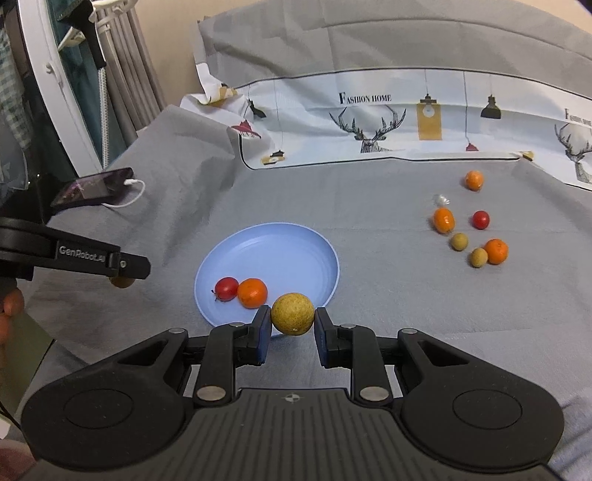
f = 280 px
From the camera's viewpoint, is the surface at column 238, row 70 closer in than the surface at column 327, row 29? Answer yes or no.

No

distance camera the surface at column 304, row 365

Close to 29.7 centimetres.

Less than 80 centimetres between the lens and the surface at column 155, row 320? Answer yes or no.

Yes

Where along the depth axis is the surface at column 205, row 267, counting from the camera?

Looks like 40.0 centimetres.

